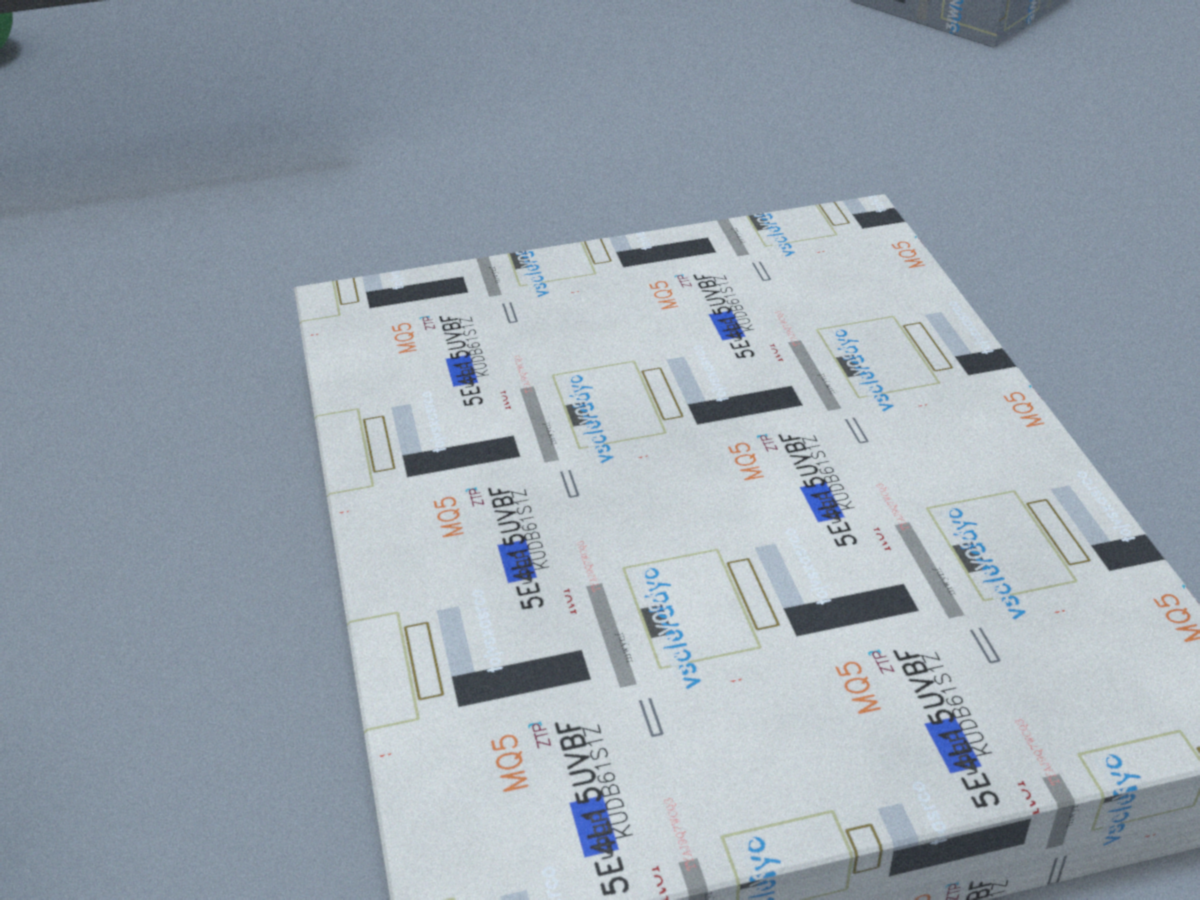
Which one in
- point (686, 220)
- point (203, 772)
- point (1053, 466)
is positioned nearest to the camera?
point (203, 772)

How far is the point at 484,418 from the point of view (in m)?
0.38

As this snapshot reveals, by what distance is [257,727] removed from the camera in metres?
0.34

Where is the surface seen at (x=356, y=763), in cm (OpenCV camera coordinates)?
(-5.5, 7.1, 33.2)

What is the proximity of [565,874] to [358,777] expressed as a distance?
72 millimetres

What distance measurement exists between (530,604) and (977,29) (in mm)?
378

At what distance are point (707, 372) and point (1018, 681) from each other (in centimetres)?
12.3

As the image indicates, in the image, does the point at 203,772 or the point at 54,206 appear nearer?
the point at 203,772

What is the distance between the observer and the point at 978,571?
0.33 m

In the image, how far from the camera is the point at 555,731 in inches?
11.85

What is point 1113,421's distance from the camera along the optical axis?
1.365ft

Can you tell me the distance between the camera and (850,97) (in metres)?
0.57

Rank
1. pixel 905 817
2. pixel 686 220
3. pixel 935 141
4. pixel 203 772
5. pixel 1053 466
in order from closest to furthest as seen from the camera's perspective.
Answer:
pixel 905 817, pixel 203 772, pixel 1053 466, pixel 686 220, pixel 935 141

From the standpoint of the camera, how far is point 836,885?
0.28 metres

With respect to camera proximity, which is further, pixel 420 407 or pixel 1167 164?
pixel 1167 164

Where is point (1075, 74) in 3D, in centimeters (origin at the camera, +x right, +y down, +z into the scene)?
(18.8, -14.8, 57.6)

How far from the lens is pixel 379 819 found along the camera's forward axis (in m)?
0.29

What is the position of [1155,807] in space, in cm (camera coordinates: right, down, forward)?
(11.2, 7.2, 29.4)

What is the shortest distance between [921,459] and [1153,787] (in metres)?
0.10

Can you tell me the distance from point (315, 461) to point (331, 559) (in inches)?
1.59

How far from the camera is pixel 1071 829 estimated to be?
29.1 cm

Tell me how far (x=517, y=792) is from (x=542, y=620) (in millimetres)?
46
